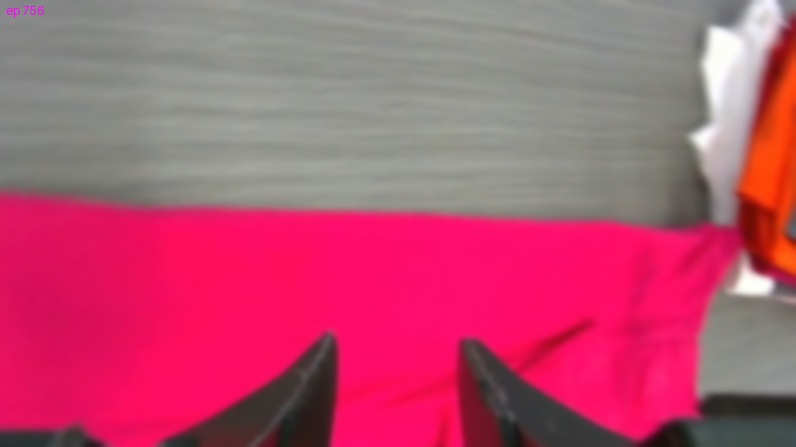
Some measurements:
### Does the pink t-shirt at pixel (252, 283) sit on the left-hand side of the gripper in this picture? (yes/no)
yes

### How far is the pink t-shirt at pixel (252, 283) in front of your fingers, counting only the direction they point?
7.6 centimeters

